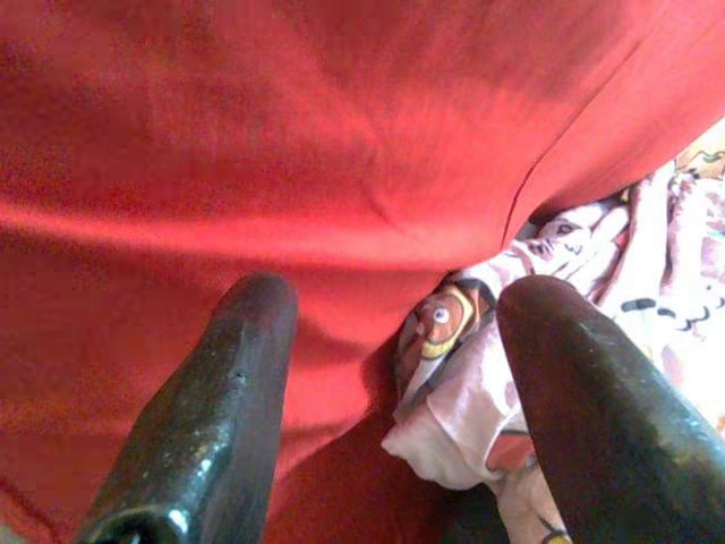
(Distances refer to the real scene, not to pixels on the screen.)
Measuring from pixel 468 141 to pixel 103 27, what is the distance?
0.113 meters

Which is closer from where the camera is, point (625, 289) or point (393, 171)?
point (393, 171)

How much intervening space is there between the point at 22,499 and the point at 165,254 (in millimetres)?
184

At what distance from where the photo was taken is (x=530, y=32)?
0.129 meters

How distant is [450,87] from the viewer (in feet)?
0.431

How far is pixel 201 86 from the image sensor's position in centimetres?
9.4

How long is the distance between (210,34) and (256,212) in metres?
0.052

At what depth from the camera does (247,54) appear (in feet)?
0.307

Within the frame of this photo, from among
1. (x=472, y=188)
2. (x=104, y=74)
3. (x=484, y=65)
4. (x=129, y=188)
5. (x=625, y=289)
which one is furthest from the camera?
(x=625, y=289)

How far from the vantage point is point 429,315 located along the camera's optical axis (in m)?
0.349

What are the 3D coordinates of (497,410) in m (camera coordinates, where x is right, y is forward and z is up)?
(0.106, 0.353, -0.109)

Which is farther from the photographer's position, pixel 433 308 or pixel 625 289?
pixel 625 289

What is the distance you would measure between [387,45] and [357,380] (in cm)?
25.4

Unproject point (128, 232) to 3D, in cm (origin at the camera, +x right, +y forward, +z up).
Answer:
(-5.6, 10.9, 0.9)

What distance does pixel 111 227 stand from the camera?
107 mm

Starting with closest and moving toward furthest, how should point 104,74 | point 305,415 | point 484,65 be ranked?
1. point 104,74
2. point 484,65
3. point 305,415

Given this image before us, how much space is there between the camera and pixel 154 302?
13.0 centimetres

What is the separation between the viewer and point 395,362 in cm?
36.9

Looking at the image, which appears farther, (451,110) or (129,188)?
(451,110)

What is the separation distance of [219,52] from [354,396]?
273mm

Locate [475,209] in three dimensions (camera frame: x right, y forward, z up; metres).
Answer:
(0.052, 0.210, 0.028)

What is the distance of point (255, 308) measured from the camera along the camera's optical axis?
0.083m

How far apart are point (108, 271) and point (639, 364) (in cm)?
11.6
